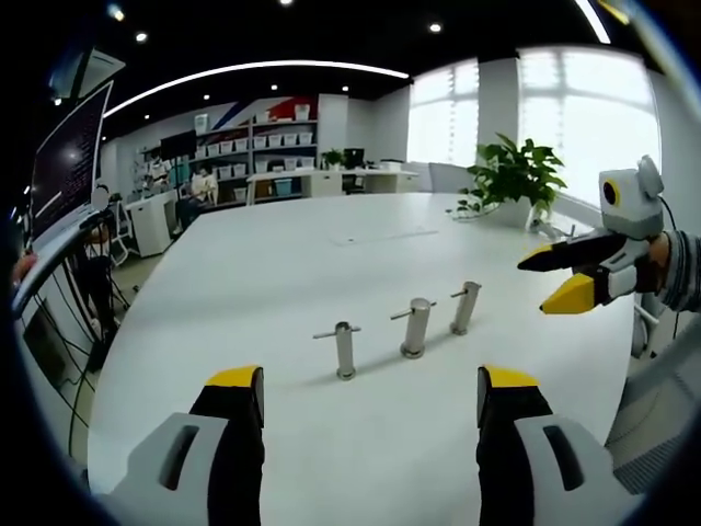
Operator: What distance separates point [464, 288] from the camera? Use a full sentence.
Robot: Point [464, 288] sits 0.250 m from the camera.
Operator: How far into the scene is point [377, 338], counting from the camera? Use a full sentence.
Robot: Point [377, 338] lies at roughly 0.261 m from the camera.
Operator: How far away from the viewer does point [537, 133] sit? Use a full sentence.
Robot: Point [537, 133] lies at roughly 1.694 m from the camera.
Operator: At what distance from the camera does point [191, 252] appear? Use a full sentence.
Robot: Measured from the camera, point [191, 252] is 0.467 m away.
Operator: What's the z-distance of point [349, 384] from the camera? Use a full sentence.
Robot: Measured from the camera, point [349, 384] is 0.202 m away.
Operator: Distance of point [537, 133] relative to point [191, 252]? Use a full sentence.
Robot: Point [191, 252] and point [537, 133] are 3.020 m apart.
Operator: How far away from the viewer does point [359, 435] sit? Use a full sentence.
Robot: Point [359, 435] sits 0.153 m from the camera.
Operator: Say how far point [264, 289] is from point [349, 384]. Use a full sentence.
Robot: The 3D distance between point [264, 289] and point [349, 384] comes to 0.216 m.
